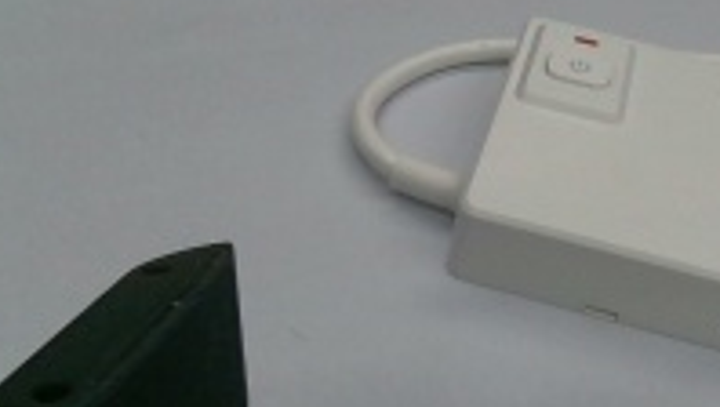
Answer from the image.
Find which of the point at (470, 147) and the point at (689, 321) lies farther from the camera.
the point at (470, 147)

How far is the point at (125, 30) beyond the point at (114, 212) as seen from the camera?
around 5.4 centimeters

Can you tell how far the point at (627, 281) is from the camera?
around 18.1 centimeters

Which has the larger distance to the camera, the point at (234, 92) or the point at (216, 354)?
the point at (234, 92)

